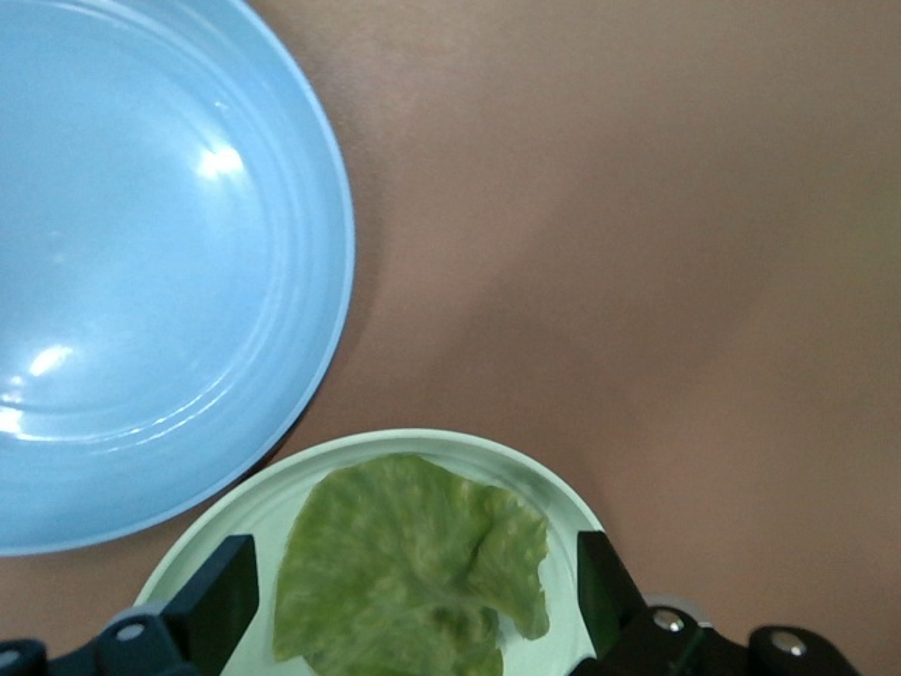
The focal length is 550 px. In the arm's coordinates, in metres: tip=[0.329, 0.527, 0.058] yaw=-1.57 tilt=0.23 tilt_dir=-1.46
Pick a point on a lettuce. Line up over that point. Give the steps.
Lettuce: at (408, 555)
Spot straight below the gripper: (398, 489)
Error right in the image ≈ 0.003 m
Error up in the image ≈ -0.025 m
Image right, in the arm's axes = (cos(yaw), sin(yaw)) = (cos(-1.57), sin(-1.57)) = (0.001, -1.000)
Image up, in the arm's axes = (-sin(yaw), cos(yaw)) = (1.000, 0.001)
Move = error right · image right + error up · image up = 0.003 · (0.001, -1.000) + (-0.025) · (1.000, 0.001) = (-0.025, -0.003) m
Target = tip + move = (0.329, 0.527) + (-0.025, -0.003) = (0.304, 0.524) m
Length of the move = √((-0.025)² + (-0.003)²) = 0.025 m
Already lined up (within 0.02 m)? 0.025 ≥ 0.02, so no
